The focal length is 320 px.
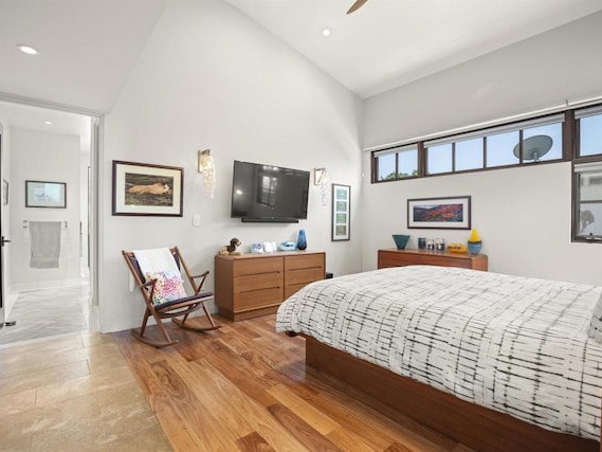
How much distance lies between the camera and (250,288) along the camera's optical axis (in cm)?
364

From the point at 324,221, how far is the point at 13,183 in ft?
15.9

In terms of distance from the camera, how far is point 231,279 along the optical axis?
11.6 feet

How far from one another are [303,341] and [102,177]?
8.29ft

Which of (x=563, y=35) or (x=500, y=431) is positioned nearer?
(x=500, y=431)

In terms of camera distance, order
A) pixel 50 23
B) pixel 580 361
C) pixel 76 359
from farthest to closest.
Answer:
pixel 76 359 > pixel 50 23 > pixel 580 361

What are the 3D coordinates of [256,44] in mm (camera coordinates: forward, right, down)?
(4263, -589, -2428)

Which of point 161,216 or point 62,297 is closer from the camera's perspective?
point 161,216

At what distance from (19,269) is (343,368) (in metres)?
5.67

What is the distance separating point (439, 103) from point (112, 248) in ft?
14.9

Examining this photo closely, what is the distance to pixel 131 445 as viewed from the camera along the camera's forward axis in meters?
1.59

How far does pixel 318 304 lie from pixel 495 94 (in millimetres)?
3710

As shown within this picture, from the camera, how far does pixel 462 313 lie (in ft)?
5.01

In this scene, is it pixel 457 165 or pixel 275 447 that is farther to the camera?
pixel 457 165

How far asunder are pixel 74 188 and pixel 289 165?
12.8 ft

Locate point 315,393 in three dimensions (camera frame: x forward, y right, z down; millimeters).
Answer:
(2003, 97, 1064)

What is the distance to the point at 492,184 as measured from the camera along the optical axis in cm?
395

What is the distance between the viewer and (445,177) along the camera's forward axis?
175 inches

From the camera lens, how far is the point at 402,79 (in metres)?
4.89

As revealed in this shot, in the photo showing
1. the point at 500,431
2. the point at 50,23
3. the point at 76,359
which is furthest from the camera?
the point at 76,359

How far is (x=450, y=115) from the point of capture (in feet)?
14.4

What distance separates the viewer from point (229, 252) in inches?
152

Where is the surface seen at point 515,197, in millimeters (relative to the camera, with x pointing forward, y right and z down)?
(3737, 2630, -349)
